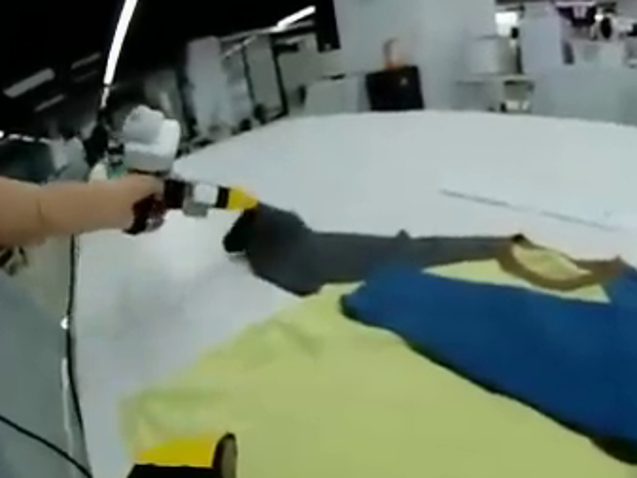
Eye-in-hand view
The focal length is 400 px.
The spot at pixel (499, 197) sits 52.4 centimeters from the camera.
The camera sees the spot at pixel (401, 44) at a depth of 275.8 centimeters.
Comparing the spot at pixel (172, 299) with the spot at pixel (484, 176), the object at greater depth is the spot at pixel (484, 176).
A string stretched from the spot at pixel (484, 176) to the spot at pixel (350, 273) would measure 32.7 centimeters.
